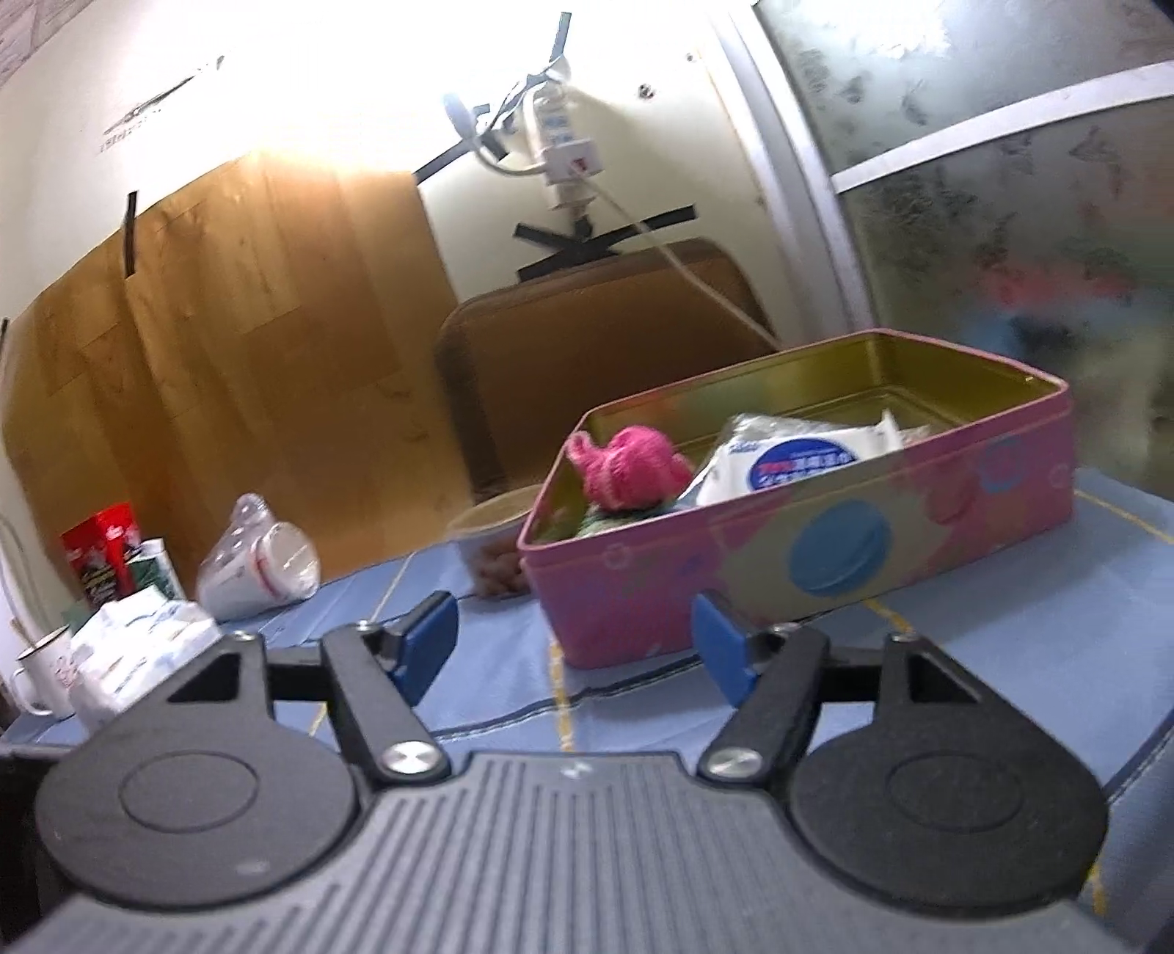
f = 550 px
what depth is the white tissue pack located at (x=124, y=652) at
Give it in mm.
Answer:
Around 322 mm.
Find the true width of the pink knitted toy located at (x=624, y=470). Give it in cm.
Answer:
Close to 8 cm.
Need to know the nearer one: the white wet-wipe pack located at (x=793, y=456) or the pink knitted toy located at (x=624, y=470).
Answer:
I'd say the white wet-wipe pack.
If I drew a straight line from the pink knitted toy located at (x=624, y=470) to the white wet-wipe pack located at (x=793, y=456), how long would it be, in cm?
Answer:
It's about 11 cm.
